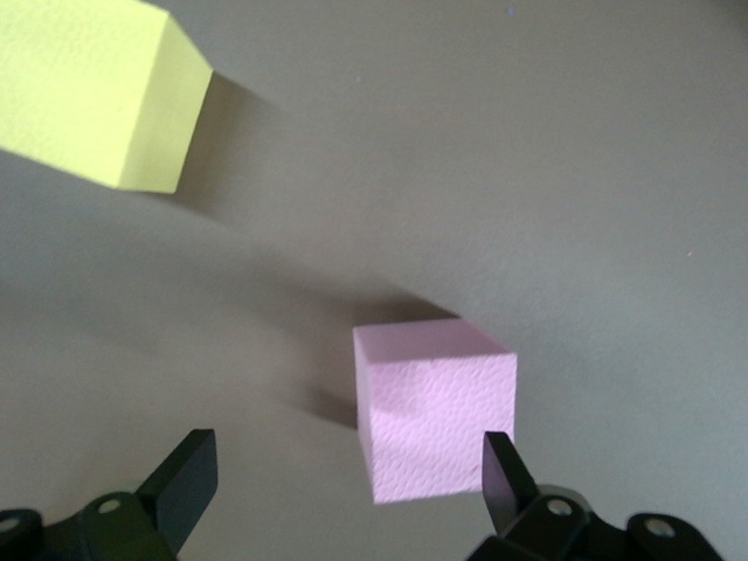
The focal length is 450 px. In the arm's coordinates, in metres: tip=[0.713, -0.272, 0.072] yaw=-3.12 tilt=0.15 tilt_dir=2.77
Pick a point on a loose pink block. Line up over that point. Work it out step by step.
Loose pink block: at (435, 409)
Where the gripper would land: (338, 383)
Gap right in the picture: about 0.035 m
Gap up in the picture: about 0.009 m, ignoring height (the point only appears below the landing spot because of the viewpoint)
Picture right, in the arm's axes = (cos(yaw), sin(yaw)) = (cos(-3.12), sin(-3.12)) = (-1.000, -0.022)
Picture up, in the arm's axes = (-sin(yaw), cos(yaw)) = (0.022, -1.000)
Move = gap right * picture right + gap up * picture up = 0.035 * (-1.000, -0.022) + 0.009 * (0.022, -1.000) = (-0.035, -0.010) m
Goal = tip + move = (0.713, -0.272) + (-0.035, -0.010) = (0.678, -0.282) m
Length of the move = sqrt((-0.035)^2 + (-0.010)^2) = 0.036 m
Lined up before moving (within 0.02 m)? 0.036 >= 0.02, so no
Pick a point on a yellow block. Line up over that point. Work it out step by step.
Yellow block: at (94, 89)
Where the gripper would land: (338, 383)
Gap right in the picture: about -0.079 m
Gap up in the picture: about 0.129 m
Picture right, in the arm's axes = (cos(yaw), sin(yaw)) = (cos(-3.12), sin(-3.12)) = (-1.000, -0.022)
Picture up, in the arm's axes = (-sin(yaw), cos(yaw)) = (0.022, -1.000)
Move = gap right * picture right + gap up * picture up = -0.079 * (-1.000, -0.022) + 0.129 * (0.022, -1.000) = (0.082, -0.127) m
Goal = tip + move = (0.713, -0.272) + (0.082, -0.127) = (0.795, -0.399) m
Length of the move = sqrt(0.082^2 + (-0.127)^2) = 0.151 m
Lined up before moving (within 0.02 m)? 0.151 >= 0.02, so no
